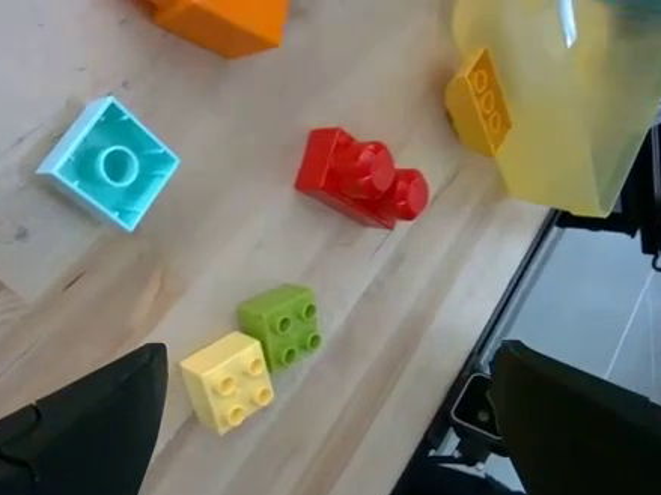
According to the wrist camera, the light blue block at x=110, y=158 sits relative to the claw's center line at 1.4 inches up.
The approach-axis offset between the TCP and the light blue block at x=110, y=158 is 2.7 inches.
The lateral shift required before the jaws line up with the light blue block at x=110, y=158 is 2.7 inches left.
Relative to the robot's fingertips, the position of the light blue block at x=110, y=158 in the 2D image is higher.
